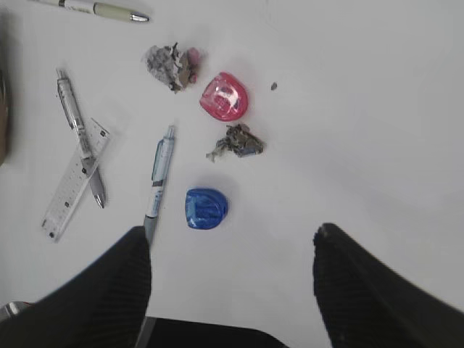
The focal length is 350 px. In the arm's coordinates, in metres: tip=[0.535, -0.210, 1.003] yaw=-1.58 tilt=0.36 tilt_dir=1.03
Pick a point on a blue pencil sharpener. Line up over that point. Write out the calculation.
Blue pencil sharpener: at (206, 206)
Spot straight below the gripper: (297, 132)
Gap right in the picture ≈ -0.080 m
Gap up in the picture ≈ -0.072 m
Picture right, in the arm's axes = (cos(yaw), sin(yaw)) = (cos(-1.58), sin(-1.58)) = (-0.009, -1.000)
Picture up, in the arm's axes = (-sin(yaw), cos(yaw)) = (1.000, -0.009)
Move = gap right · picture right + gap up · picture up = -0.080 · (-0.009, -1.000) + (-0.072) · (1.000, -0.009) = (-0.071, 0.081) m
Target = tip + move = (0.535, -0.210) + (-0.071, 0.081) = (0.464, -0.129) m
Length of the move = √((-0.071)² + 0.081²) = 0.108 m
Lined up before the move (within 0.02 m)? 0.108 ≥ 0.02, so no
